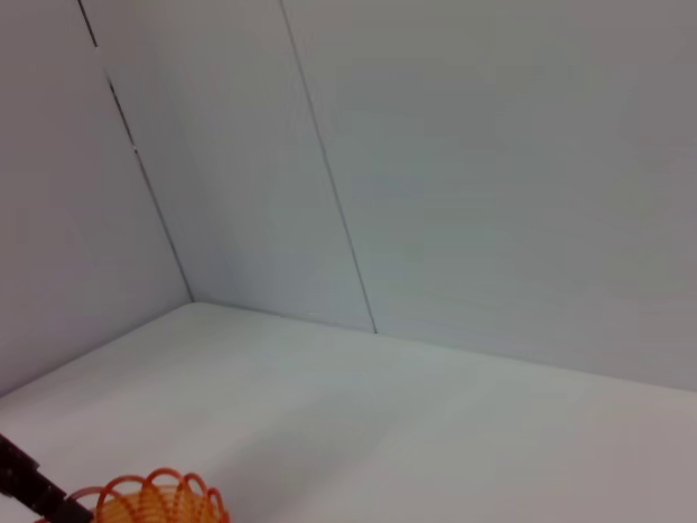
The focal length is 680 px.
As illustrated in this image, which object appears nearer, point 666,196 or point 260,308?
point 666,196

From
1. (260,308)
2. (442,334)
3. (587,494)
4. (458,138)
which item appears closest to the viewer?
(587,494)

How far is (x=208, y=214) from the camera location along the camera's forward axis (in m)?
0.833

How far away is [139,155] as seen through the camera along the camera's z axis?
908mm

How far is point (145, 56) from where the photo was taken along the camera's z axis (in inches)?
31.44

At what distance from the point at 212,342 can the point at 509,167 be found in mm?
456

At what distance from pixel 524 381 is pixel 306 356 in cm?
24.1

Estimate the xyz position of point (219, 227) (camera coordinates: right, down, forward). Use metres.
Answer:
(-0.157, -0.041, 0.829)

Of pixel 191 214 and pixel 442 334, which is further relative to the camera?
pixel 191 214

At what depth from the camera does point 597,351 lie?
0.496m

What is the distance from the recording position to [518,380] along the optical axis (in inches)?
20.92

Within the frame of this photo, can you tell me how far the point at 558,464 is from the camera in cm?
42.8

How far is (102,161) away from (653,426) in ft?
2.340

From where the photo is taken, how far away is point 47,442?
0.675 meters

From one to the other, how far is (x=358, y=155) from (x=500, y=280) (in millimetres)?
167

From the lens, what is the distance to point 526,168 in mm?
475

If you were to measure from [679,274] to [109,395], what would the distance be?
22.88 inches

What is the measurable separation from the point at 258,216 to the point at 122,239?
24.3cm

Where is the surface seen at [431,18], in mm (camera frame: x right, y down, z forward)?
(59, -173, 484)

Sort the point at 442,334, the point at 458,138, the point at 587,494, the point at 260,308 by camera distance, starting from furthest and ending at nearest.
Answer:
the point at 260,308, the point at 442,334, the point at 458,138, the point at 587,494

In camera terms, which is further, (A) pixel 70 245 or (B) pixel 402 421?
(A) pixel 70 245

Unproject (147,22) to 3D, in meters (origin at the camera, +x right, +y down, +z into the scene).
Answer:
(-0.224, -0.266, 0.768)

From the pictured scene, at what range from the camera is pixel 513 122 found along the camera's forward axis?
468 mm
